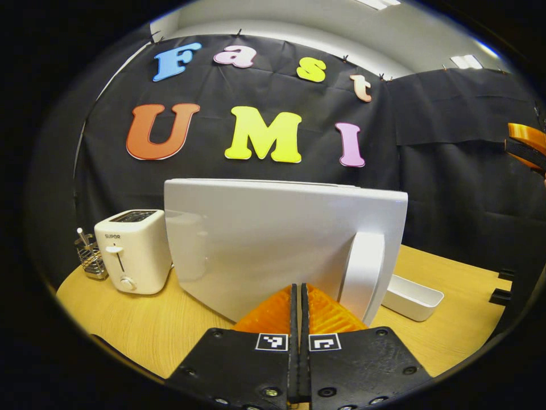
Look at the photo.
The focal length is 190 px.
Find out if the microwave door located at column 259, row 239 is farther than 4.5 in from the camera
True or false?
true
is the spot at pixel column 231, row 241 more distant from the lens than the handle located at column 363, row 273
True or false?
true
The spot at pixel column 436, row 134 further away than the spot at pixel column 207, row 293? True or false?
true
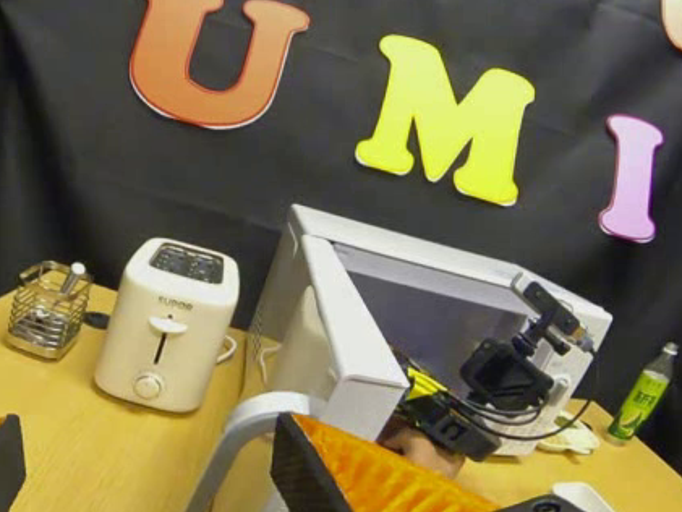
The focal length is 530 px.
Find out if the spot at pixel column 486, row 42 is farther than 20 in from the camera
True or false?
true
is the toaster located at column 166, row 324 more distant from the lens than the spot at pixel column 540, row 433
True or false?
false
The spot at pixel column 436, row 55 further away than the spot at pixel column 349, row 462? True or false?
true
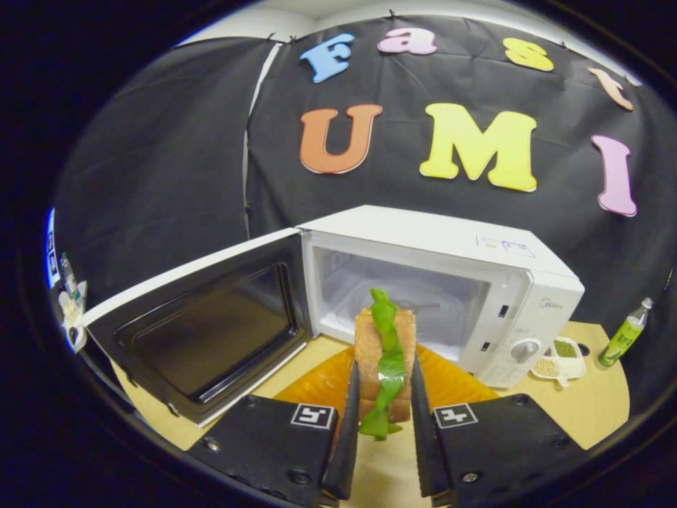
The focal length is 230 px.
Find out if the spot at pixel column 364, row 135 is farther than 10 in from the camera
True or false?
true
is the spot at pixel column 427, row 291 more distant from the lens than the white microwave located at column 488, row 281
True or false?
true
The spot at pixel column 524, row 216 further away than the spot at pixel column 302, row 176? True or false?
false
